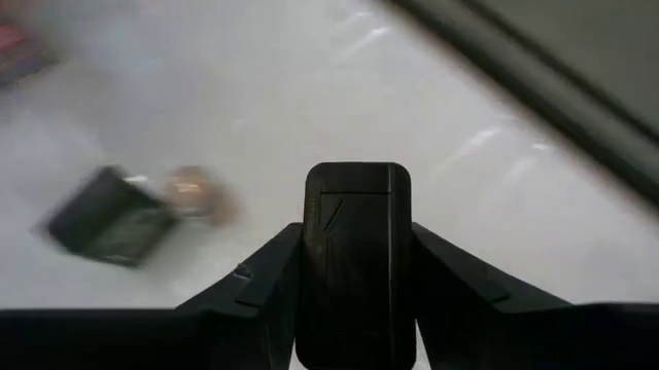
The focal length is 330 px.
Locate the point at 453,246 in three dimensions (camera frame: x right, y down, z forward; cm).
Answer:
(3.3, 1.6, 8.6)

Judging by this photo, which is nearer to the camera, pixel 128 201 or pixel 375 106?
pixel 128 201

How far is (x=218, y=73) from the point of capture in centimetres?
35.6

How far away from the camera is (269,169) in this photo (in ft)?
1.046

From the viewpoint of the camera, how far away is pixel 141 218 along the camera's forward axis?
24.8 centimetres

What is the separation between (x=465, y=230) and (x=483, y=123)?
117mm

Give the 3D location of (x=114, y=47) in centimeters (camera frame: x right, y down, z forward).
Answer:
(-23.3, -15.0, 36.5)

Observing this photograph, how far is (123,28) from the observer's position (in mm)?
376

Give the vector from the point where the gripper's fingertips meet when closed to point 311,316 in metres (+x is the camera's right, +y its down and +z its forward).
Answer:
(-0.014, 0.016, -0.022)

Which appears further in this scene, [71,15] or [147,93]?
[71,15]

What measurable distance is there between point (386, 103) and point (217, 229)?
0.208m

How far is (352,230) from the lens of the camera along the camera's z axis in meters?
0.091

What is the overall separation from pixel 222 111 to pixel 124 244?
157 mm

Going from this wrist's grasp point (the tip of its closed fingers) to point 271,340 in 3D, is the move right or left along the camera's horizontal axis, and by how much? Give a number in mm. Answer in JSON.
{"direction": "left", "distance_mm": 21}

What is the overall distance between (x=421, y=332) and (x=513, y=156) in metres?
0.295

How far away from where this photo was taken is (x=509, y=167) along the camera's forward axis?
1.064 ft

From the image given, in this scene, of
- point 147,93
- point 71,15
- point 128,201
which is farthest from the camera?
point 71,15

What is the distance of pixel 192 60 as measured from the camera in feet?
1.187

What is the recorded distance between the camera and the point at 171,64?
0.359m

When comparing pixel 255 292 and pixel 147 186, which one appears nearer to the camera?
pixel 255 292

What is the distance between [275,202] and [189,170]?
0.270ft

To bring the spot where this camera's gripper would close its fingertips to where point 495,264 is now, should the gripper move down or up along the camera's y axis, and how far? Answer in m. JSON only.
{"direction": "down", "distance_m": 0.052}

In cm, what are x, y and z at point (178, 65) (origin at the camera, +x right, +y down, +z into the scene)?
(-15.9, -12.8, 35.9)

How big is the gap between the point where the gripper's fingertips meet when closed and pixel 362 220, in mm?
19

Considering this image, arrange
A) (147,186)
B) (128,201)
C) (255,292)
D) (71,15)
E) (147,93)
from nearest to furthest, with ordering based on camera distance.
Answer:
(255,292) → (128,201) → (147,186) → (147,93) → (71,15)

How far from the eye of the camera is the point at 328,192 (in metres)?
0.095
